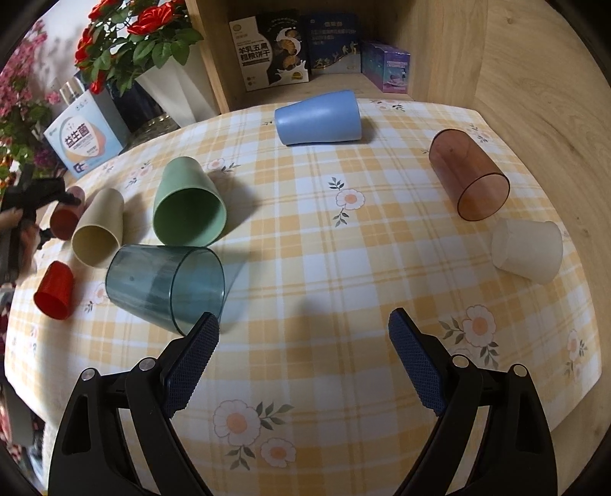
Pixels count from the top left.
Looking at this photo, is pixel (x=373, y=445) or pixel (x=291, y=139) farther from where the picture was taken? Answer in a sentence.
From the camera's viewpoint, the farther of pixel (x=373, y=445) and pixel (x=291, y=139) is pixel (x=291, y=139).
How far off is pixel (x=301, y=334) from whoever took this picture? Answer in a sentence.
Pixel (x=301, y=334) has a depth from the camera of 17.3 cm.
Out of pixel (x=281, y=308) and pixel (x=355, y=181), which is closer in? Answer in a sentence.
Between pixel (x=281, y=308) and pixel (x=355, y=181), the one that comes first in depth is pixel (x=281, y=308).
